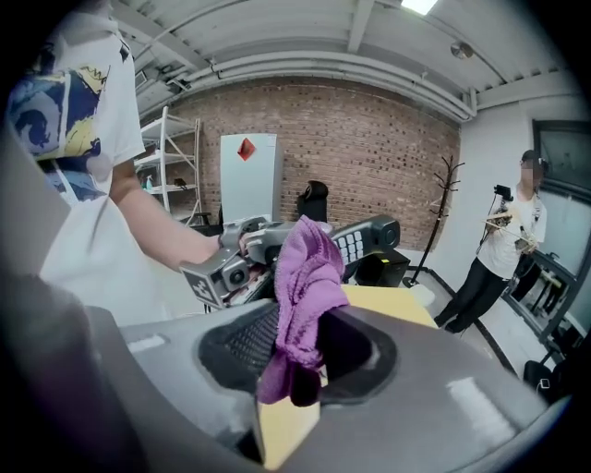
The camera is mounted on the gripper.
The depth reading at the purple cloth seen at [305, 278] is 9.8 cm.
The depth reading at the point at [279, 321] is 8.7 cm.
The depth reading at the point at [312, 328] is 8.2 cm.
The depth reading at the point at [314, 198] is 128.6 cm.
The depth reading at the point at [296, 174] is 167.3 cm.
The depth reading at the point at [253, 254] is 16.8 cm.
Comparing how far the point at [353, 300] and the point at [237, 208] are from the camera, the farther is the point at [237, 208].
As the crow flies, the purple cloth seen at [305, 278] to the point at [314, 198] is 125.6 cm.
